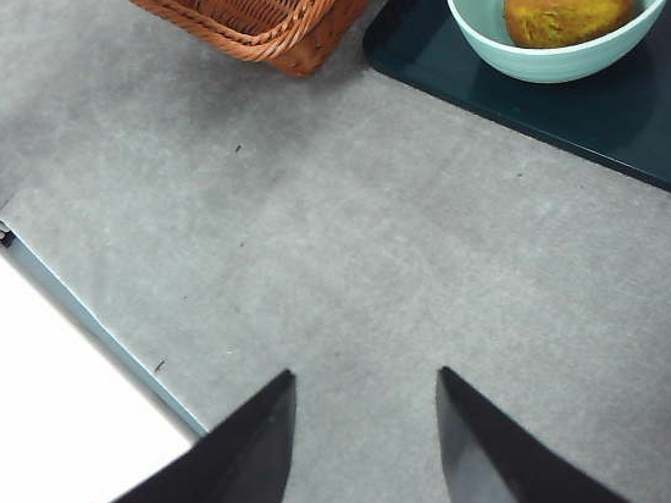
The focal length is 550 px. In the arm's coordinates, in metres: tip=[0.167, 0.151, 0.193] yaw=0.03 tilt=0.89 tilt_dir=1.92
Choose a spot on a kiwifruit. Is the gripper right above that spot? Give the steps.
Kiwifruit: pixel (569, 3)
Going straight down, the gripper lands at: (486, 464)
Error right in the picture ≈ 0.072 m
Error up in the picture ≈ 0.228 m
Picture right, in the arm's axes = (cos(yaw), sin(yaw)) = (cos(0.03), sin(0.03)) = (1.000, 0.030)
Picture up, in the arm's axes = (-sin(yaw), cos(yaw)) = (-0.030, 1.000)
Move = error right · picture right + error up · picture up = 0.072 · (1.000, 0.030) + 0.228 · (-0.030, 1.000) = (0.065, 0.230) m
Target = tip + move = (0.167, 0.151) + (0.065, 0.230) = (0.232, 0.381) m
Distance to move = √(0.065² + 0.230²) = 0.239 m
Lined up (within 0.02 m)? 0.239 ≥ 0.02, so no
